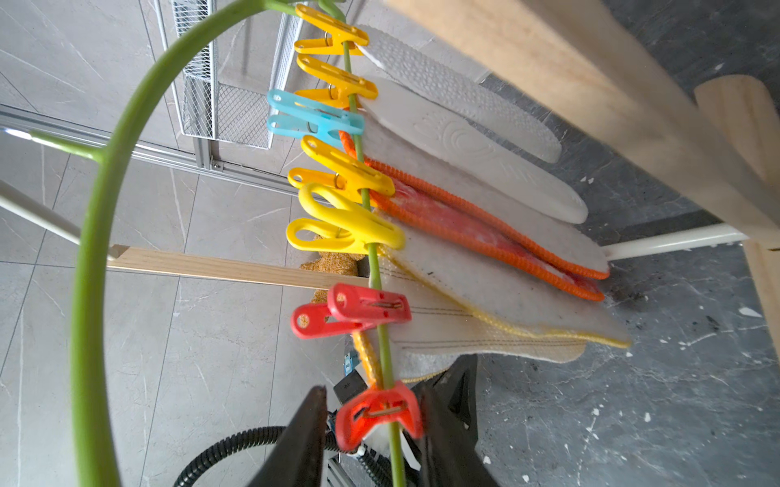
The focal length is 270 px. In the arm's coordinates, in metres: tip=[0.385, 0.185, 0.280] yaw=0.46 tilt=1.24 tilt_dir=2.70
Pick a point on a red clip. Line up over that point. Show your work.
Red clip: pixel (375, 408)
Spot straight below the gripper: (674, 380)
Offset right in the image ≈ -0.008 m
Offset up in the image ≈ -0.003 m
Image right, in the arm's axes = (cos(yaw), sin(yaw)) = (cos(0.46), sin(0.46)) = (0.896, 0.444)
Image up, in the arm's axes = (-sin(yaw), cos(yaw)) = (-0.444, 0.896)
Move = offset right · image right + offset up · image up = -0.008 · (0.896, 0.444) + (-0.003) · (-0.444, 0.896) = (-0.006, -0.006) m
Target = tip + move = (0.385, 0.185) + (-0.006, -0.006) = (0.379, 0.179) m
Length of the move = √((-0.006)² + (-0.006)²) = 0.008 m
Lined up before moving (within 0.02 m)? 0.008 < 0.02, so yes
